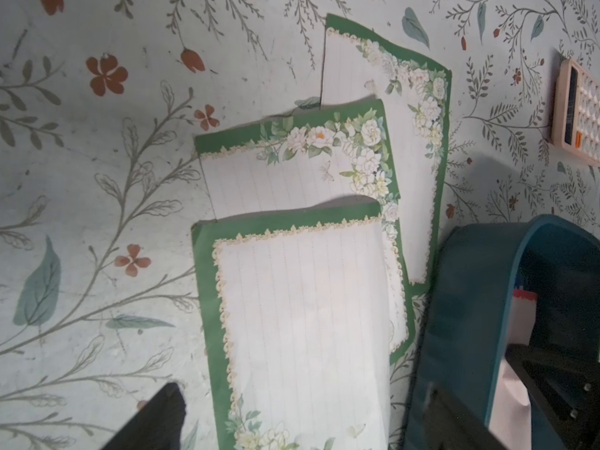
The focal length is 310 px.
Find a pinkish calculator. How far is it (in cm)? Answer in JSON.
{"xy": [579, 115], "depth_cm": 33.4}
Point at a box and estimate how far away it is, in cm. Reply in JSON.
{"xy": [465, 304], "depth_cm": 22.1}
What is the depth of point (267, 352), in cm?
18.4
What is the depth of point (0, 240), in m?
0.125
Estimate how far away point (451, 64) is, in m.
0.252
